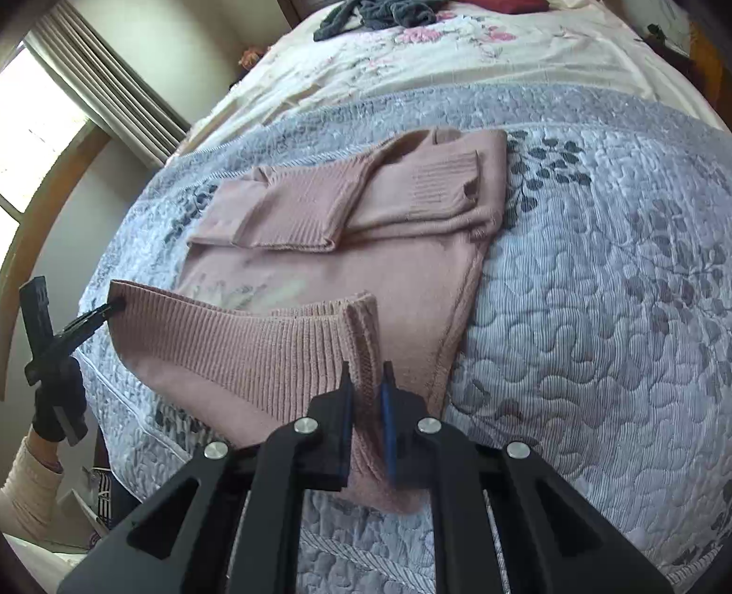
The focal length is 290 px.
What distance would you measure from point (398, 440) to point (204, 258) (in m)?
0.44

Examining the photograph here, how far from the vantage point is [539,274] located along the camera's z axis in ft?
0.65

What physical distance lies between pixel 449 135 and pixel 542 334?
0.891 feet

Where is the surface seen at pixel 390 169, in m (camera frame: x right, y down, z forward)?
(0.030, -0.156, 0.328)

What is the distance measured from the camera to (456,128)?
0.32 meters

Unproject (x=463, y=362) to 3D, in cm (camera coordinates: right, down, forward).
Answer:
(7.0, 4.8, 19.8)

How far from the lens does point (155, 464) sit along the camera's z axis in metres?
0.27

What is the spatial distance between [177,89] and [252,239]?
1569mm

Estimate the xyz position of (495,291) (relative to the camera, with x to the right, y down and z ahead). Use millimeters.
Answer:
(100, -5, 209)

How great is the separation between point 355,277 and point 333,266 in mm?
35

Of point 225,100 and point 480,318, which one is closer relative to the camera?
point 480,318

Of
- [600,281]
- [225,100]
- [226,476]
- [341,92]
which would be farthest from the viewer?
[225,100]

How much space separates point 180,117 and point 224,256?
55.42 inches

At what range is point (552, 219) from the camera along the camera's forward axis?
0.21 meters

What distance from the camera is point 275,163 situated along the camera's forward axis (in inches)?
19.55

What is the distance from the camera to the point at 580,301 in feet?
0.57

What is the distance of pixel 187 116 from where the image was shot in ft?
3.76

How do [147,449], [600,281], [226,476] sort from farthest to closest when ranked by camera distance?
[147,449] → [600,281] → [226,476]

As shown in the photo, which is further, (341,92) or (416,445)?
(341,92)

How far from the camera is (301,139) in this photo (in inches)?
19.74

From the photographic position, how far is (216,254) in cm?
40.2

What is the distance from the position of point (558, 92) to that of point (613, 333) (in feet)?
1.26

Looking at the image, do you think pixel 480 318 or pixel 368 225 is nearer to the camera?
pixel 480 318
